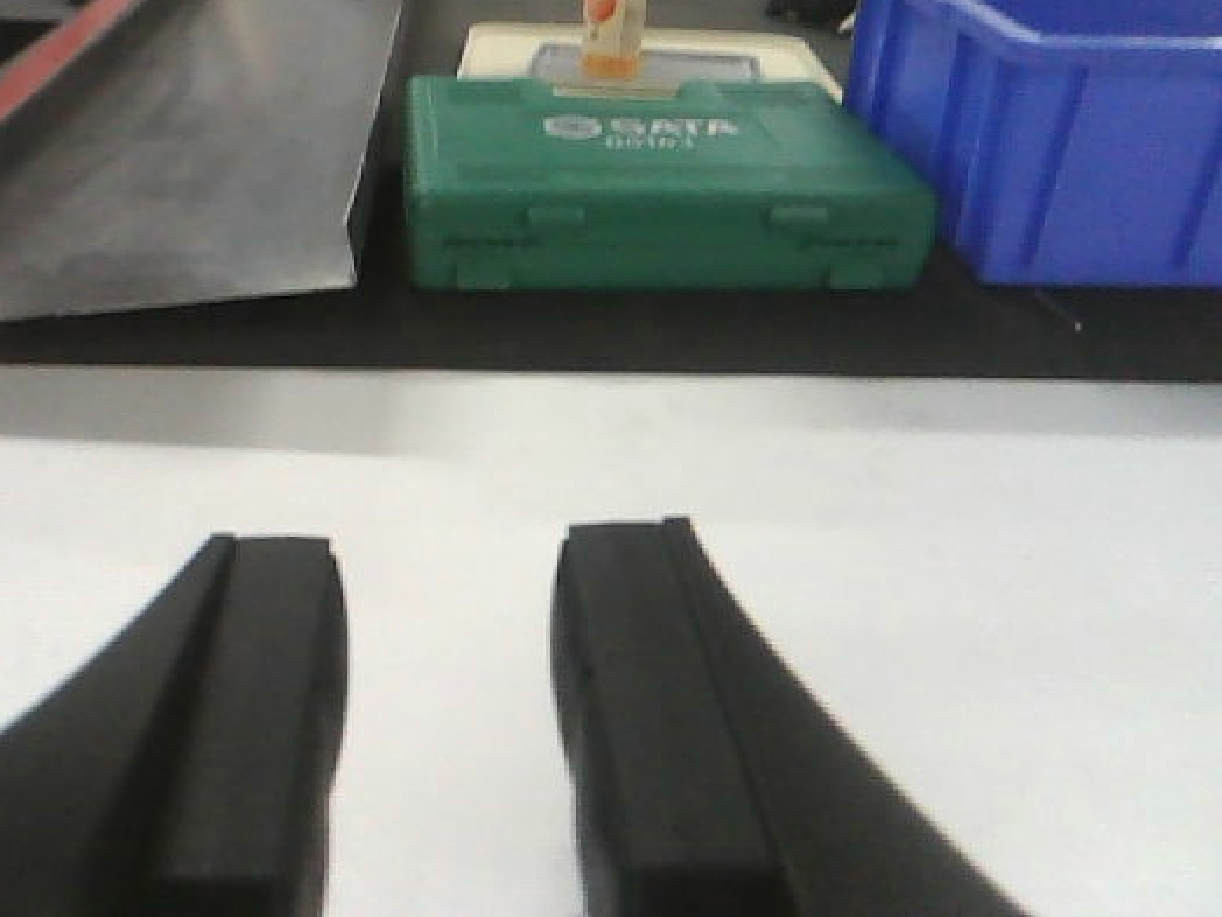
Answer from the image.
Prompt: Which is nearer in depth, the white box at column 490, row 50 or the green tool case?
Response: the green tool case

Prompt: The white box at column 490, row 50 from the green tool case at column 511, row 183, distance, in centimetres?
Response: 55.9 cm

